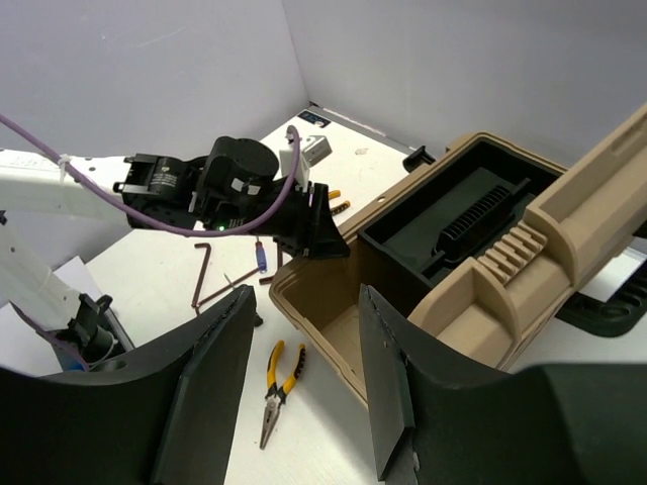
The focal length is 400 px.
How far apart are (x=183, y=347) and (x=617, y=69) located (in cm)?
67.3

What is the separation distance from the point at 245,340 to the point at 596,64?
0.648 metres

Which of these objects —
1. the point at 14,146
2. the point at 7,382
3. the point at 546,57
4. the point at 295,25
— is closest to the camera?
the point at 7,382

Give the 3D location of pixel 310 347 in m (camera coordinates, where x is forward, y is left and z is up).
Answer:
(0.664, 0.022, -0.165)

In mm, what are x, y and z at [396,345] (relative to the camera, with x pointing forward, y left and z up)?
(88, -16, -22)

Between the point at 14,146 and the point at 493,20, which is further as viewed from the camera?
the point at 14,146

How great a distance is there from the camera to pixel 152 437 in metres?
0.061

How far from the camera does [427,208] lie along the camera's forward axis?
2.092 feet

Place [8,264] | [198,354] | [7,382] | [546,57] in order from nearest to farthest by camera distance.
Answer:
1. [7,382]
2. [198,354]
3. [8,264]
4. [546,57]

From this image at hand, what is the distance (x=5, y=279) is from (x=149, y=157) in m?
0.278

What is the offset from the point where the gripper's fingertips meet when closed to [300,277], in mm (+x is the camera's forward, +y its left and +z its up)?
(407, 26, -24)

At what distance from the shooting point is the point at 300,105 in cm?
115.9

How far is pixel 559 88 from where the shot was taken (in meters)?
0.605

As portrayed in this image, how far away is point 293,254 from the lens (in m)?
0.538

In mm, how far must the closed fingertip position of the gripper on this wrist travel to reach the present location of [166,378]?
86

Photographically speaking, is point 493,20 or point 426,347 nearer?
point 426,347

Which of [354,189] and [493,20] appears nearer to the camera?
[493,20]

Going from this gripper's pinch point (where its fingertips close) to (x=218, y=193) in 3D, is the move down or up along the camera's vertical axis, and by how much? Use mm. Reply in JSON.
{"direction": "up", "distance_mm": 76}

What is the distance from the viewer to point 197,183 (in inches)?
17.26

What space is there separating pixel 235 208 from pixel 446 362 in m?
0.398

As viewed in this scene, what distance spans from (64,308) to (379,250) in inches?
19.07

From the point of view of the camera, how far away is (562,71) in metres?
0.585

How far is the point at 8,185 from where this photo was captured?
1.328 feet

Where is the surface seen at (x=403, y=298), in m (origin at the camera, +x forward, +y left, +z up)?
(0.665, -0.134, -0.084)

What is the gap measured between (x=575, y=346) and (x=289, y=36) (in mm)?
942

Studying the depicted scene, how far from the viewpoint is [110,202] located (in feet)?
1.322

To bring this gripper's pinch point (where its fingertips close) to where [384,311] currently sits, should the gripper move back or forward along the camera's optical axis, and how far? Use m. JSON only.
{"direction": "back", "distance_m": 0.037}
